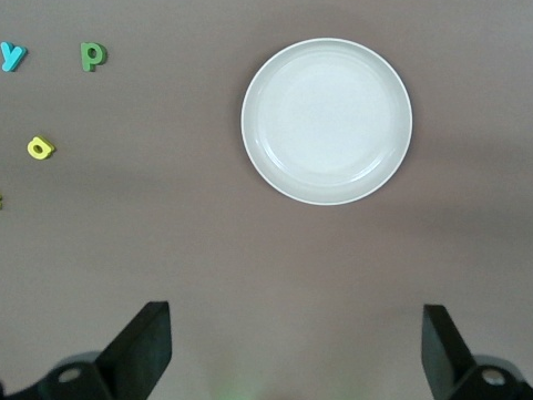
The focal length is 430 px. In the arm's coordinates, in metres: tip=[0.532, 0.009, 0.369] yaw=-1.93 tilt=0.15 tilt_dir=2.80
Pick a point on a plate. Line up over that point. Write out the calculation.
Plate: pixel (327, 109)
Going straight down, the gripper lands at: (315, 127)
Error right in the picture ≈ 0.015 m
Error up in the picture ≈ 0.023 m
Picture right, in the arm's axes = (cos(yaw), sin(yaw)) = (cos(-1.93), sin(-1.93)) = (-0.352, -0.936)
Picture up, in the arm's axes = (-sin(yaw), cos(yaw)) = (0.936, -0.352)
Move = error right × picture right + error up × picture up = 0.015 × (-0.352, -0.936) + 0.023 × (0.936, -0.352) = (0.016, -0.022) m
New position = tip + move = (0.532, 0.009) + (0.016, -0.022) = (0.548, -0.013) m
Length of the move = √(0.016² + (-0.022)²) = 0.027 m
Already lined up (within 0.02 m)? 0.027 ≥ 0.02, so no
